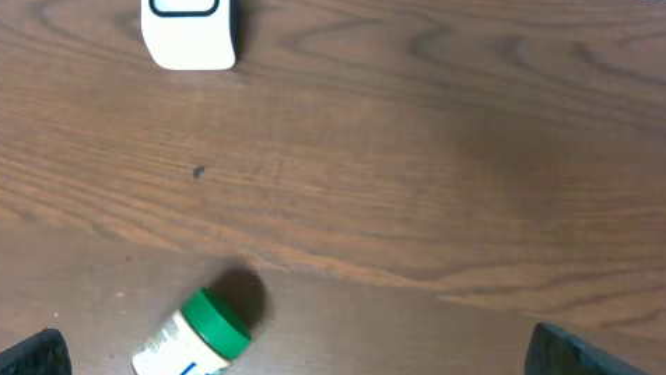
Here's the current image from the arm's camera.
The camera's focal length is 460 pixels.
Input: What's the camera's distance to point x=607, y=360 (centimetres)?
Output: 8.2 cm
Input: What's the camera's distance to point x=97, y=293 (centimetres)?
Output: 42.7 cm
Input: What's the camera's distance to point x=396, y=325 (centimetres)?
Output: 42.2 cm
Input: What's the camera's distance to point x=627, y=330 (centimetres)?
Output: 42.3 cm
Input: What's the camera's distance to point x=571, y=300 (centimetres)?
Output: 43.0 cm
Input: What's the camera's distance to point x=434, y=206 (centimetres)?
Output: 45.3 cm
